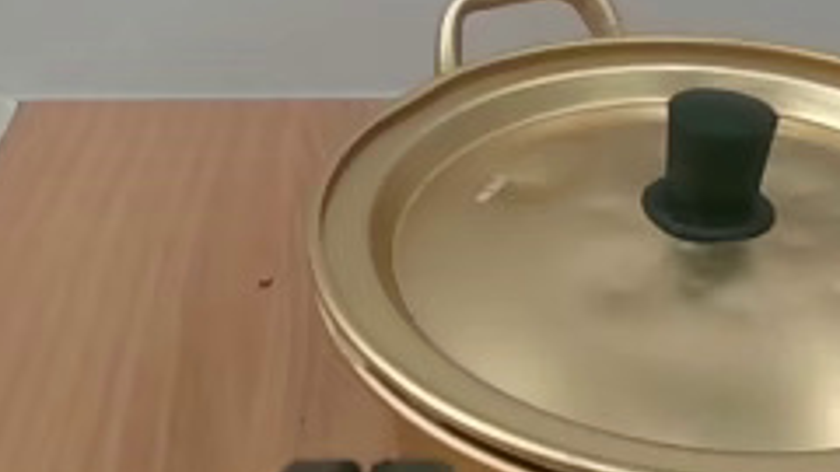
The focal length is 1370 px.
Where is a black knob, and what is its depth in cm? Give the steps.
Pixel: (712, 201)
Opposite edges: (707, 239), (713, 89)
Size in the image = √((713 - 707)² + (239 - 89)²) = 150 px
True size ≈ 3.1 cm
Distance = focal length · true size / size in the image = 1370 · 3.1 / 150 = 28.3 cm
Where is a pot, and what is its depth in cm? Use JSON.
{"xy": [743, 323], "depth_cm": 25.7}
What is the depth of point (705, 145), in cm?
27.1
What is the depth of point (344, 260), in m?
0.277
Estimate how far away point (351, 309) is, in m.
0.262
